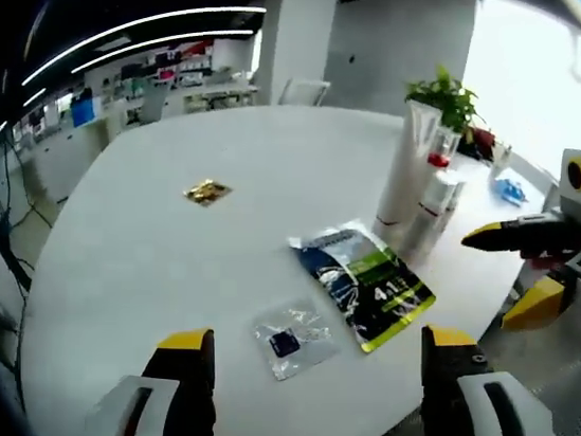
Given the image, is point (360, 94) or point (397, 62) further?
point (360, 94)

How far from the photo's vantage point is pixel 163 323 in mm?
178

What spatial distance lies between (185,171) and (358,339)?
42.5 cm

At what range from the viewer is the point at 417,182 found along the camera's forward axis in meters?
0.233

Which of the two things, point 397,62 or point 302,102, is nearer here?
point 302,102

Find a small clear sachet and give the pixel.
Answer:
(293, 340)

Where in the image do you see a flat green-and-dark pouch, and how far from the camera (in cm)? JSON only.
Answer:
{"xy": [367, 282], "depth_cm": 22.9}

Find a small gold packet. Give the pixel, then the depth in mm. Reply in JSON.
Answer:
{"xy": [206, 193], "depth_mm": 360}

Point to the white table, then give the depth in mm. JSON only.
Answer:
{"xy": [214, 250], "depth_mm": 260}

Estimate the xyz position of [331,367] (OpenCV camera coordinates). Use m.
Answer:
(0.033, 0.127, 0.158)

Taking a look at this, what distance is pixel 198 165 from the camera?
44.6cm

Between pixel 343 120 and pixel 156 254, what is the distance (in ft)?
2.995

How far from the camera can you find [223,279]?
0.227m

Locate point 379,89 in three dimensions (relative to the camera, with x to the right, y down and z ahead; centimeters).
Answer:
(105.5, -162.8, 230.5)

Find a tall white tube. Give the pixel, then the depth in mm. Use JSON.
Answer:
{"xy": [406, 169], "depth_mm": 221}

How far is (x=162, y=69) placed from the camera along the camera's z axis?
316.6 cm

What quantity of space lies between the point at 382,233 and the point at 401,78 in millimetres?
2650

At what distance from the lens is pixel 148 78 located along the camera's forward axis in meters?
3.202

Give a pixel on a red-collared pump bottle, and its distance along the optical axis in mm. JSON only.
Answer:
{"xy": [434, 192], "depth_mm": 203}

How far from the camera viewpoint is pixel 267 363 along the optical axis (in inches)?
6.28

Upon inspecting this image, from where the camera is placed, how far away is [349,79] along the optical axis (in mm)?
2583

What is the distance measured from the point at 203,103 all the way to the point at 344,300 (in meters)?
4.260

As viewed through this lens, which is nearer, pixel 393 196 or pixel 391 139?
pixel 393 196
